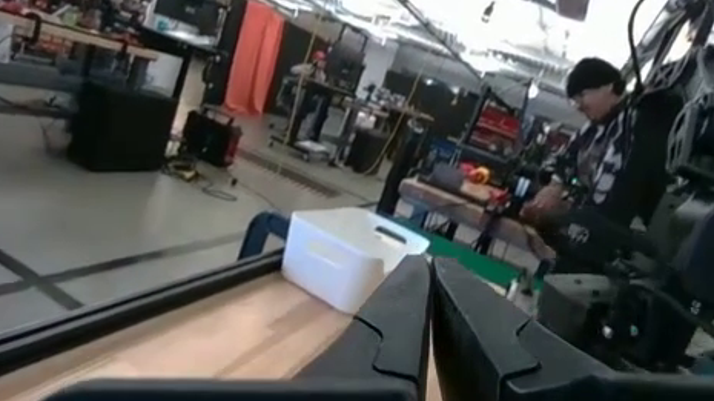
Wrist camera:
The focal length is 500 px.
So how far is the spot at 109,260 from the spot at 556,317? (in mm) 2417 mm
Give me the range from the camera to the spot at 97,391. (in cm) 3.6 cm
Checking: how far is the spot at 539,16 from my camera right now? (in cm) 472.5 cm
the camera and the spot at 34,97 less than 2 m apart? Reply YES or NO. NO
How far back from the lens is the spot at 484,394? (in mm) 66 mm
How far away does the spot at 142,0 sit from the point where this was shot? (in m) 3.868 m
